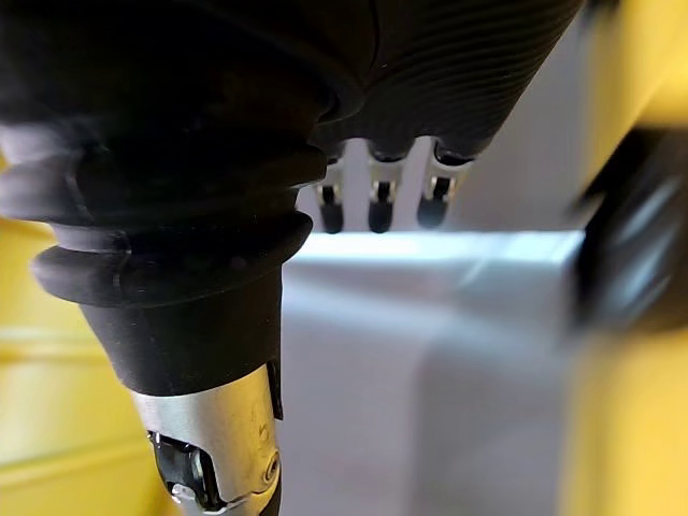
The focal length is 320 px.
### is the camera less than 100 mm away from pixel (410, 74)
Yes.

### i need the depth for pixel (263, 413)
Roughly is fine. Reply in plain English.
The depth is 84 mm.

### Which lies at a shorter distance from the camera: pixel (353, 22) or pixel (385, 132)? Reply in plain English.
Pixel (353, 22), I think.

